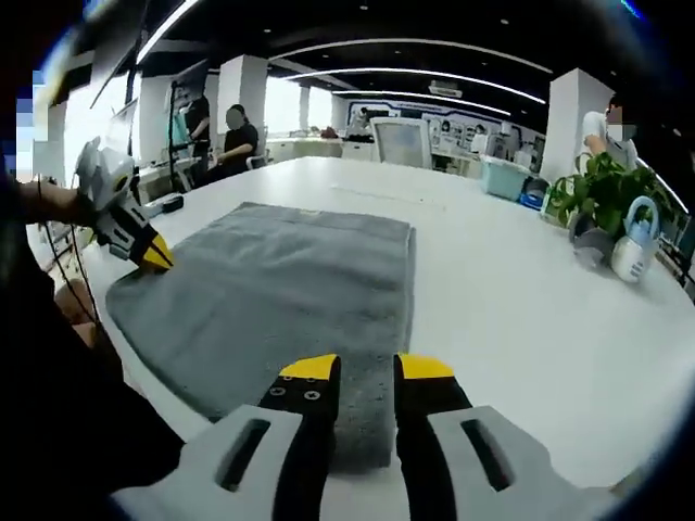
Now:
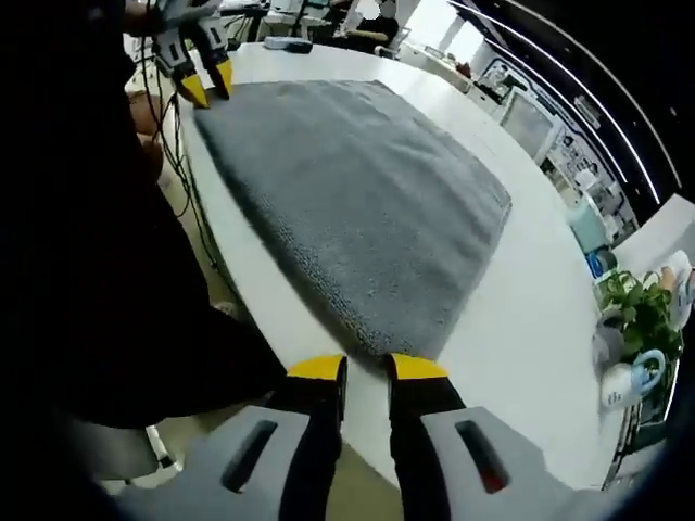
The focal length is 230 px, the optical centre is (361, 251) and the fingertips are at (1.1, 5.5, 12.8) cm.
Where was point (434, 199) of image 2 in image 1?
[325, 285]
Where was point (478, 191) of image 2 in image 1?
[370, 245]
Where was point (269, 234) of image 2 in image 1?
[199, 405]
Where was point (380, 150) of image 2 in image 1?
[260, 274]
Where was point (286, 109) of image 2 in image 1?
[173, 280]
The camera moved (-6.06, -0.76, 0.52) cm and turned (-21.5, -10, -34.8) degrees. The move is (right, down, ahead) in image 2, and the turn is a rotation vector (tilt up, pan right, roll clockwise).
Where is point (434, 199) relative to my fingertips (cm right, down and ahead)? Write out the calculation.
Same point in image 1: (325, 285)
Lens distortion: too large to triangulate
Estimated depth ≈ 21.7 cm
Right of the camera ≈ 7.3 cm
Down from the camera ≈ -5.3 cm
From the fingertips = (right, down, depth) − fingertips = (7.3, -5.3, 21.7) − (1.1, 5.5, 12.8) = (6.2, -10.8, 8.9) cm
If I closed now, would that point be between the fingertips? no
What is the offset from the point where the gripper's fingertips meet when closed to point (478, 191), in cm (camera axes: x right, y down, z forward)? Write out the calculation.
Same point in image 1: (370, 245)
Lens distortion: too large to triangulate
Estimated depth ≈ 27.3 cm
Right of the camera ≈ 15.7 cm
Down from the camera ≈ -8.1 cm
From the fingertips = (right, down, depth) − fingertips = (15.7, -8.1, 27.3) − (1.1, 5.5, 12.8) = (14.6, -13.6, 14.5) cm
If I closed now, would that point be between the fingertips? no
